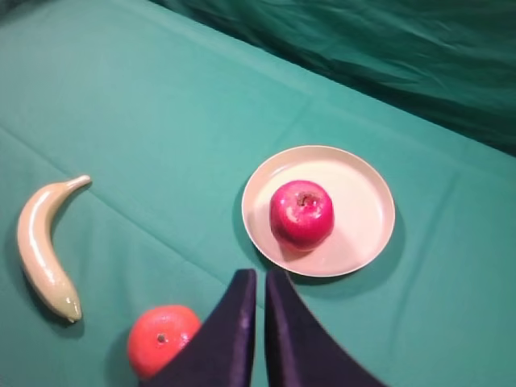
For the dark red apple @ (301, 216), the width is 7.0 centimeters.
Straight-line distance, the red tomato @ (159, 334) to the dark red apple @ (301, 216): 18.3 centimeters.
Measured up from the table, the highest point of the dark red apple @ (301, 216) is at 7.4 centimeters.
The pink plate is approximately 18.5 centimeters in width.
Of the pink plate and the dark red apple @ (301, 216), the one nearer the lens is the dark red apple.
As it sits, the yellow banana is 3.6 centimeters tall.
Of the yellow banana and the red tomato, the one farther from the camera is the yellow banana.
